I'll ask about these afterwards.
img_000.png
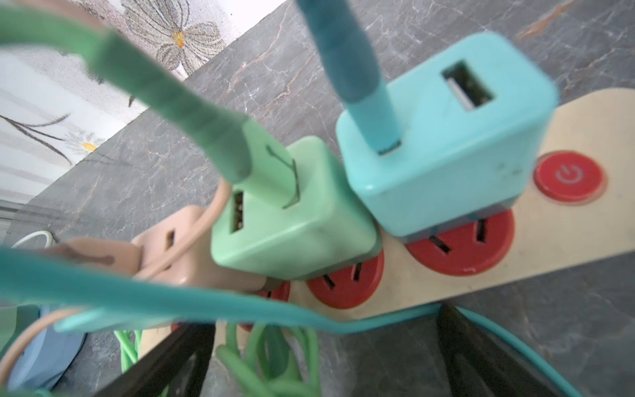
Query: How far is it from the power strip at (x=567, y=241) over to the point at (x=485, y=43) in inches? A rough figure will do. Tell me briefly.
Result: Somewhere around 3 in.
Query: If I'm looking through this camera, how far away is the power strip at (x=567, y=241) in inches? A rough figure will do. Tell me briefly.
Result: I'd say 3 in.
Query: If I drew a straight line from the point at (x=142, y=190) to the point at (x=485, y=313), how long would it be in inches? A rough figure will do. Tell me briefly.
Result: Straight line: 13 in.
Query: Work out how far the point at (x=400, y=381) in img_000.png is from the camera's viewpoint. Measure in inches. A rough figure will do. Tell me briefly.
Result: Depth: 4 in.
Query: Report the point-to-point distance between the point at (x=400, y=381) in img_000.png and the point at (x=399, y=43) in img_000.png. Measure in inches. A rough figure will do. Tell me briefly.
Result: About 7 in apart.
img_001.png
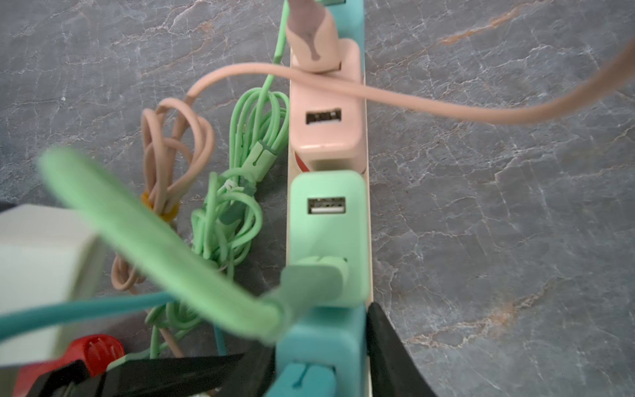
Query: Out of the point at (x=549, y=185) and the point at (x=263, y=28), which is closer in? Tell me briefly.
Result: The nearer one is the point at (x=549, y=185).
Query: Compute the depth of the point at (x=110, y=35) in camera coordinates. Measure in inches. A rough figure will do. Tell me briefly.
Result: 8 in.
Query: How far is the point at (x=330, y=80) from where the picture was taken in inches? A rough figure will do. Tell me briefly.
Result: Somewhere near 3 in.
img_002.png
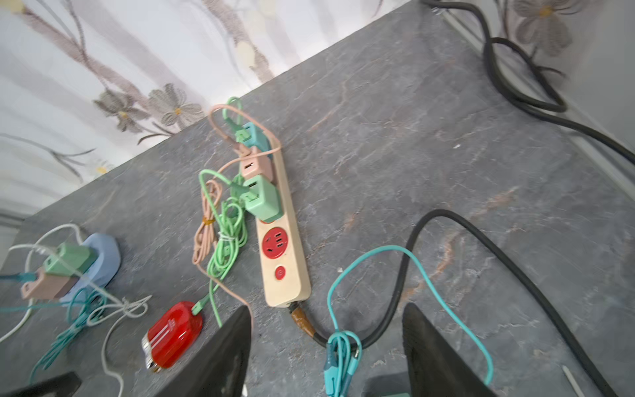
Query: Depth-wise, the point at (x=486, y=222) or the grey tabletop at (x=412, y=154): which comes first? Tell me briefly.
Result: That's the point at (x=486, y=222).
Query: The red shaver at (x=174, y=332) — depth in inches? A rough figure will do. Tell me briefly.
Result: Looks like 11 in.
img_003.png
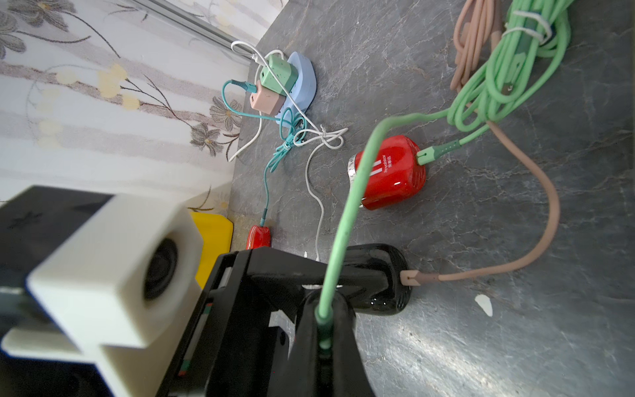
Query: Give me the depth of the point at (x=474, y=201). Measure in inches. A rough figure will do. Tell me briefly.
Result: Looks like 6 in.
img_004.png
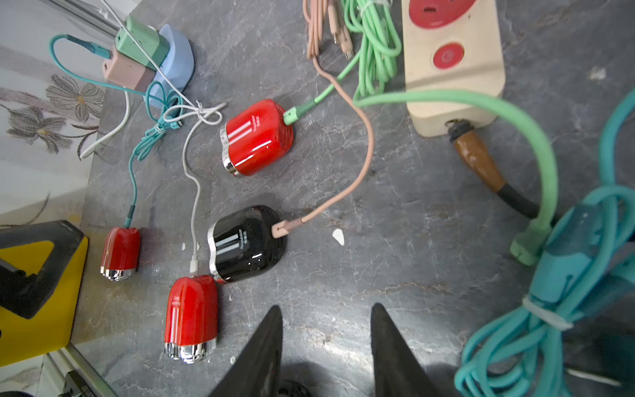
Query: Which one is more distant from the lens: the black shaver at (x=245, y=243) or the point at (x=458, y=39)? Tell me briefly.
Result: The black shaver at (x=245, y=243), it's more distant.
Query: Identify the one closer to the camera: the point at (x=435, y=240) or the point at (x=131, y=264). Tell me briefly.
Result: The point at (x=435, y=240) is closest.
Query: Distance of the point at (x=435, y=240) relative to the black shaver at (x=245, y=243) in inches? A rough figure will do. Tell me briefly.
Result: Estimated: 5 in.
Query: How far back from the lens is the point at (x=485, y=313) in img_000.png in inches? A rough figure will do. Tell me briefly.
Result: Its depth is about 4 in.
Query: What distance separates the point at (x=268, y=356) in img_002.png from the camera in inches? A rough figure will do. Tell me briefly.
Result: Approximately 10 in.
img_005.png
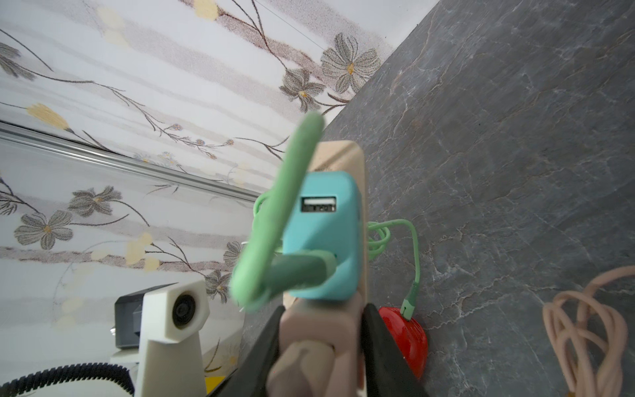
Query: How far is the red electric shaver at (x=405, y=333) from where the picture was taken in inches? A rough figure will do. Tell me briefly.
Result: The depth is 7 in.
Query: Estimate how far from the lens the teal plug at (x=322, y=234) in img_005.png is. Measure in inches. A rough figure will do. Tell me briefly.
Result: 3 in.
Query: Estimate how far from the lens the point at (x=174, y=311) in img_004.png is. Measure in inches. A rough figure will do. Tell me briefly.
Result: Looks like 8 in.
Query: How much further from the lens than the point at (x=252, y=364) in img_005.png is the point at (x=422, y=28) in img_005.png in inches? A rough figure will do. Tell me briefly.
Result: Roughly 9 in farther from the camera.
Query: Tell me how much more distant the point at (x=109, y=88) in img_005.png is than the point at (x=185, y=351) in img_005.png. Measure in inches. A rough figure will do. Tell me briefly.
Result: That's about 13 in.
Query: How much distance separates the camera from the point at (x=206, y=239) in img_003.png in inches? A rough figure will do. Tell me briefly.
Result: Close to 23 in.
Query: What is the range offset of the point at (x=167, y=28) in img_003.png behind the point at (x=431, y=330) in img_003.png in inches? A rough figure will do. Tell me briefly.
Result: The point at (x=167, y=28) in img_003.png is 18 in farther back.
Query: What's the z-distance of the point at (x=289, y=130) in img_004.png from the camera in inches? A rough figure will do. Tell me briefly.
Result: Its depth is about 8 in.
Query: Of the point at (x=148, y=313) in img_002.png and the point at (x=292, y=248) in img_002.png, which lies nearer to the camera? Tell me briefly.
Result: The point at (x=292, y=248) in img_002.png sits closer.
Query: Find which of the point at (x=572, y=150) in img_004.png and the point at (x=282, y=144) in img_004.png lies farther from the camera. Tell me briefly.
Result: It's the point at (x=282, y=144) in img_004.png.
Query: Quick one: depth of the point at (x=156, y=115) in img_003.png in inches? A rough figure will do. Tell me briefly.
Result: Approximately 25 in.
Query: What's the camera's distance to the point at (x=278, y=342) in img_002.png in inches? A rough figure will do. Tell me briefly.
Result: Looks like 10 in.
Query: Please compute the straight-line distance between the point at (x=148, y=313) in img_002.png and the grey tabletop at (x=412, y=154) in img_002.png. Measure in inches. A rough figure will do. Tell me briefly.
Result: Approximately 17 in.
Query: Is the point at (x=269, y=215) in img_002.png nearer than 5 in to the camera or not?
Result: no
